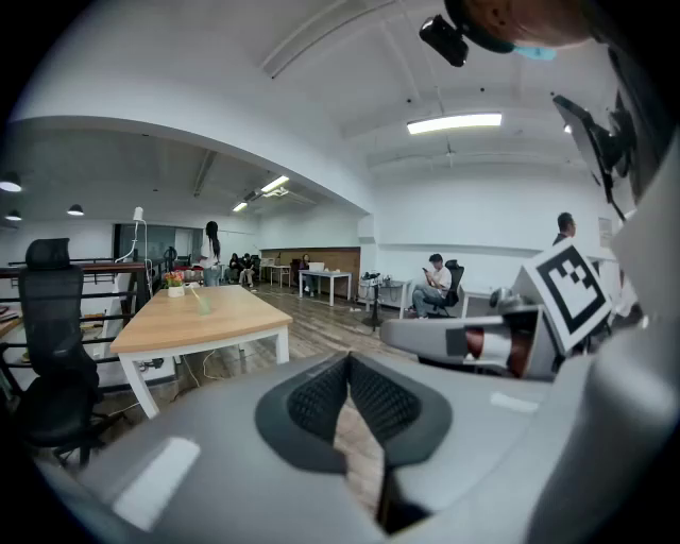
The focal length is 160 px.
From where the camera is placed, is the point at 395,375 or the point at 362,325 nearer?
the point at 395,375

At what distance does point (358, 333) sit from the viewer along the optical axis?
2237mm

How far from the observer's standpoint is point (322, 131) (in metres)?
2.035

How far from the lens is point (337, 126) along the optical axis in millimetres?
2270

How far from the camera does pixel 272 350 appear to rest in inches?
65.14

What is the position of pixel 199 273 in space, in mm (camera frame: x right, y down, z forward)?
(-2337, 22, 2098)

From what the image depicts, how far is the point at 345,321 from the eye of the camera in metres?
2.667

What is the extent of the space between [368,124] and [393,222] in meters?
1.962

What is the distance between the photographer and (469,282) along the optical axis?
2628 millimetres

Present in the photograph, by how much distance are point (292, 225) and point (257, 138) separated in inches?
157.56

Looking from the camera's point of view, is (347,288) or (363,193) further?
(347,288)

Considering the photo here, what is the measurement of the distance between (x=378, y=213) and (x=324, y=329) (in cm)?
273.1

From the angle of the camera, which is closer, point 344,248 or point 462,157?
point 462,157

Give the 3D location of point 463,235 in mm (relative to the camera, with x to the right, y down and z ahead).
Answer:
(2282, -700, 2579)

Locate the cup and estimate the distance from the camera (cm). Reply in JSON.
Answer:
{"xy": [202, 302], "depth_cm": 65.9}

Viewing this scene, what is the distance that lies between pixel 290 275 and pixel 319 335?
3.705 m

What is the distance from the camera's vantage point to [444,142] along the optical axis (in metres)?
2.111

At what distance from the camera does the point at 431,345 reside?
0.342 feet
